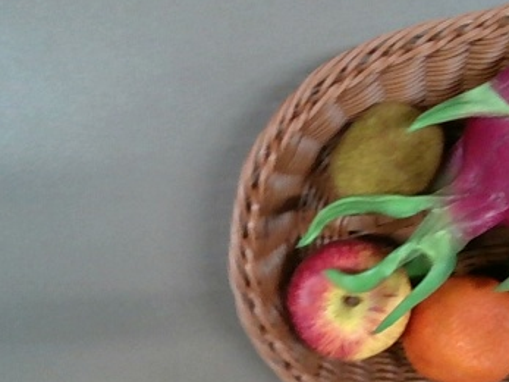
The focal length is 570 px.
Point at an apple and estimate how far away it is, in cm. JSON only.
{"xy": [341, 312], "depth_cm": 32.0}
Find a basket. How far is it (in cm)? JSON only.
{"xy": [273, 193], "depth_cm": 32.2}
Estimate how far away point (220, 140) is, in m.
0.372
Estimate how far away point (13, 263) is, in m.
0.391
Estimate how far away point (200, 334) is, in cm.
40.2
